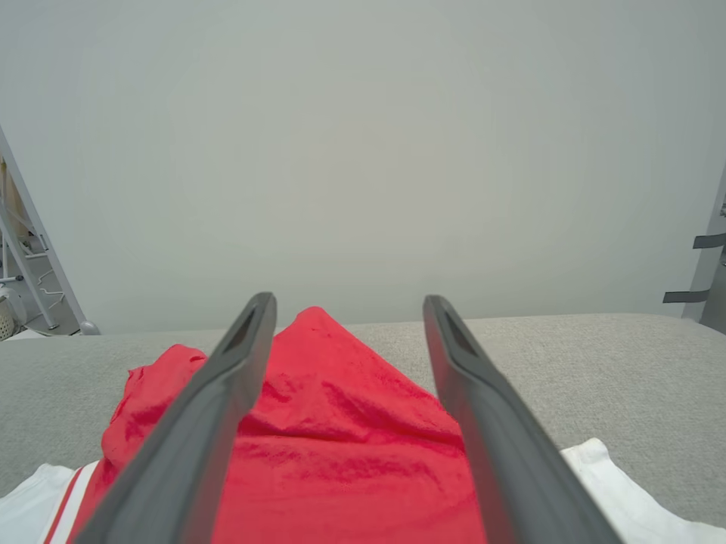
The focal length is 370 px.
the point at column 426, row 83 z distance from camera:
49 cm.
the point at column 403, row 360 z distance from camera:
36 cm.
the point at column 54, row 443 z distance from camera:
29 cm.
